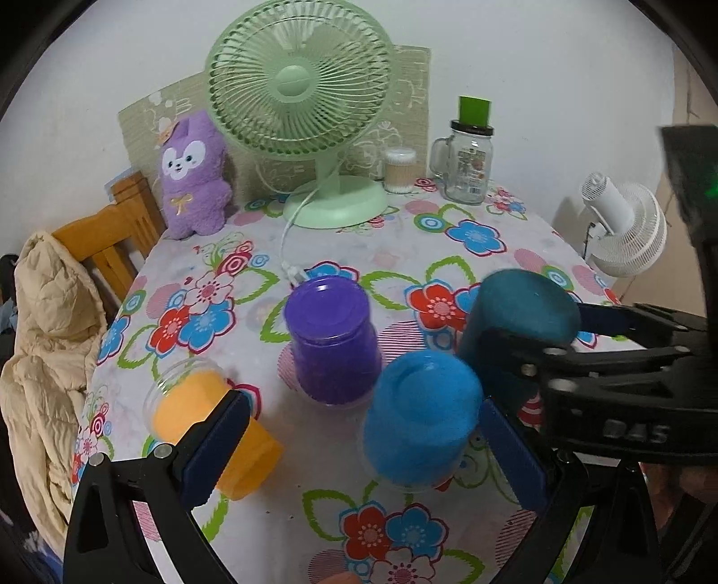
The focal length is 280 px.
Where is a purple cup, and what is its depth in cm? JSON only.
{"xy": [332, 337], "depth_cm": 15.1}
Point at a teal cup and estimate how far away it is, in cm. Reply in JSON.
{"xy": [521, 315], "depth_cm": 11.7}
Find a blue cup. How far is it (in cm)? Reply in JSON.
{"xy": [420, 416], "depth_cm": 11.5}
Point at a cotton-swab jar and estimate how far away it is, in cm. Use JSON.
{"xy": [400, 170], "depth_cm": 42.3}
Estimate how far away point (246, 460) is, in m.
0.130
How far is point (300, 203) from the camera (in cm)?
39.1
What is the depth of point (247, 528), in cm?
13.7
